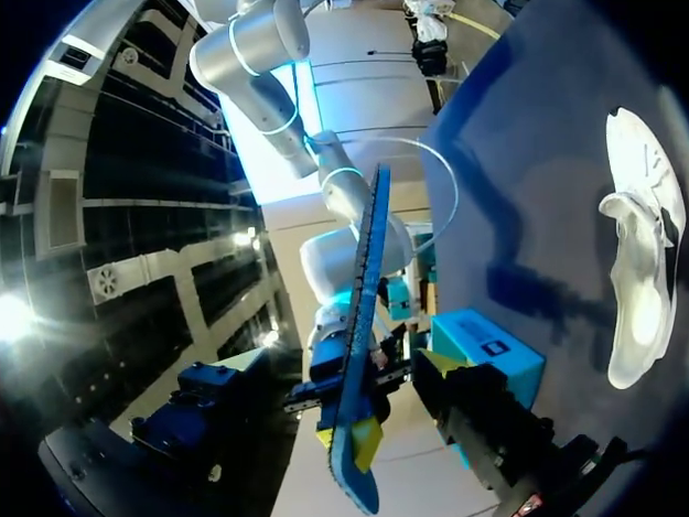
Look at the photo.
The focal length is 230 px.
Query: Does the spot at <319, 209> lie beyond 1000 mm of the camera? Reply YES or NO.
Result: YES.
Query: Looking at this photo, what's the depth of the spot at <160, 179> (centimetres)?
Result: 325.2 cm.
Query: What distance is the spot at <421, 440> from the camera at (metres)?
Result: 1.508 m.
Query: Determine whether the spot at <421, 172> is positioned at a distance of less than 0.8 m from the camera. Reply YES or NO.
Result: NO.
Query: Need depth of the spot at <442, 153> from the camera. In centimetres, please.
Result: 68.3 cm.
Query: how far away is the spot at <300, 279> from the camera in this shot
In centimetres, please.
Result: 245.3 cm.
